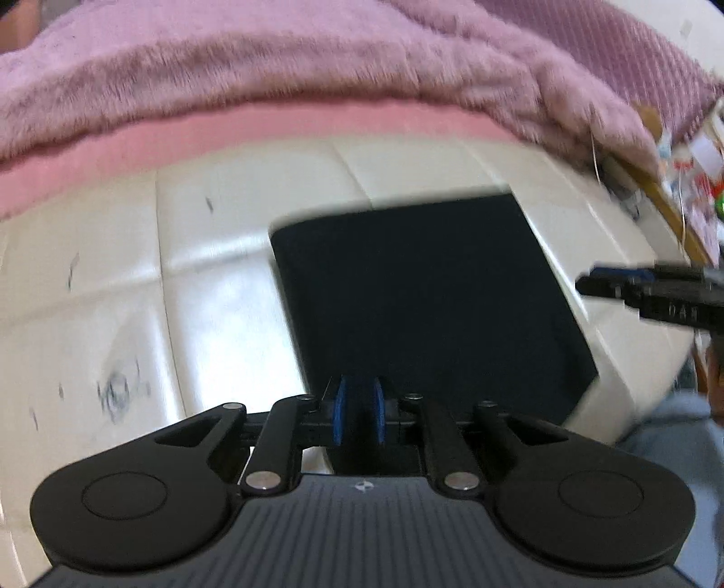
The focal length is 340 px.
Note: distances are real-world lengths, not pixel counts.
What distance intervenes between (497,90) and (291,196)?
1.365 ft

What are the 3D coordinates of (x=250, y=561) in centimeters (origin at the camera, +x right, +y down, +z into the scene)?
(-1.8, 4.0, 3.7)

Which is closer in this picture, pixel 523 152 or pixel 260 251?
pixel 260 251

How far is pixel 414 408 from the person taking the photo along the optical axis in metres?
0.100

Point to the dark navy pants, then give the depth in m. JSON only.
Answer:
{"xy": [430, 294], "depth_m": 0.254}

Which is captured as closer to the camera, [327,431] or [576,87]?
[327,431]

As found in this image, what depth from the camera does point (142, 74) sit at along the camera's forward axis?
0.253 m

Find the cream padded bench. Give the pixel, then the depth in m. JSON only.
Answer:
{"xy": [204, 281], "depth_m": 0.235}

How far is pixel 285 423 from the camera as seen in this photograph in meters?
0.083

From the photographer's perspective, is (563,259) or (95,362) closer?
(95,362)

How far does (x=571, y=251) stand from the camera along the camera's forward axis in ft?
1.185

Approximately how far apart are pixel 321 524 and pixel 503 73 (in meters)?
0.612

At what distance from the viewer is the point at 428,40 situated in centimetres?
41.7

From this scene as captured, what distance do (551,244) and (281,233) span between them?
0.304 metres

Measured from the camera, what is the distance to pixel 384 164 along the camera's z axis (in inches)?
13.82

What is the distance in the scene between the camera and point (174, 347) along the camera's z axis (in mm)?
206

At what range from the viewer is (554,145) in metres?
0.493

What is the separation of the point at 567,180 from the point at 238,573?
0.603 m

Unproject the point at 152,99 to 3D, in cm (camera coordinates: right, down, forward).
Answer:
(-24.7, -23.0, 27.7)
